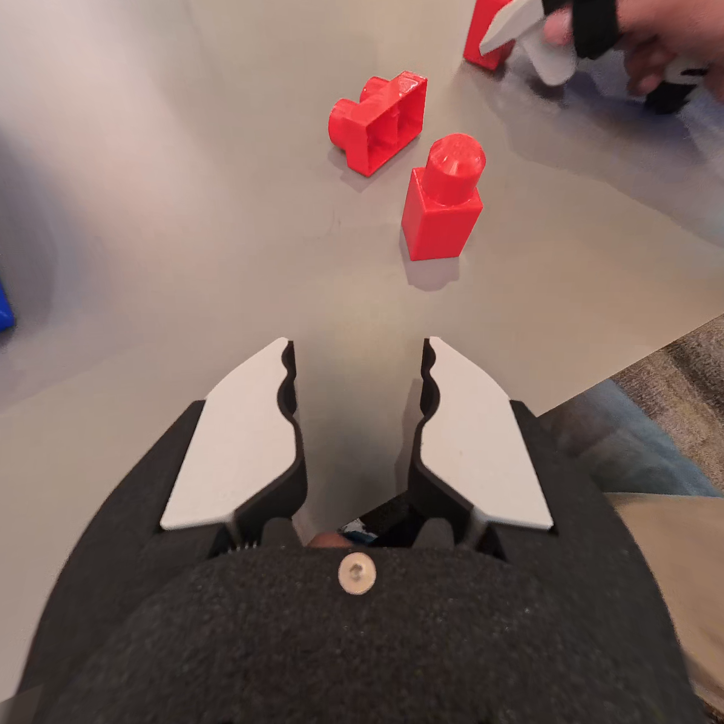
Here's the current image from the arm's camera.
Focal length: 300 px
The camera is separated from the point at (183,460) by 2.8 inches.
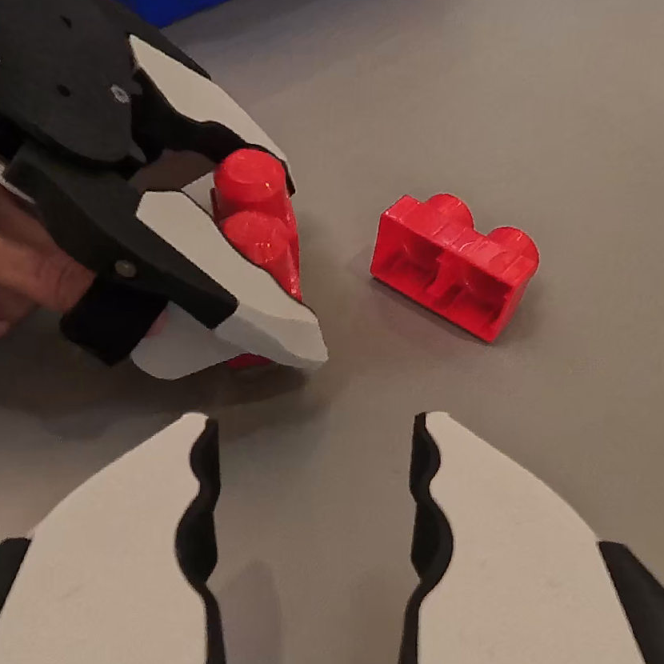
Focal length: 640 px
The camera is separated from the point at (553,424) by 10.2 inches.
